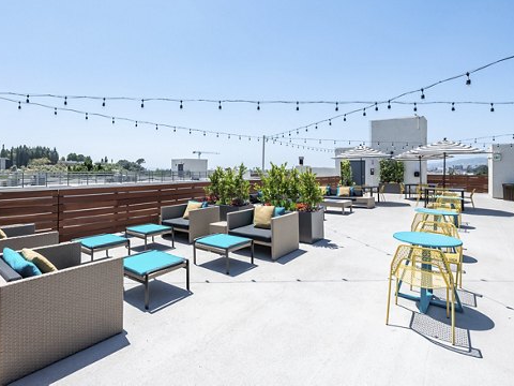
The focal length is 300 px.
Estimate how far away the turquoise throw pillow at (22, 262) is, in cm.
235.9
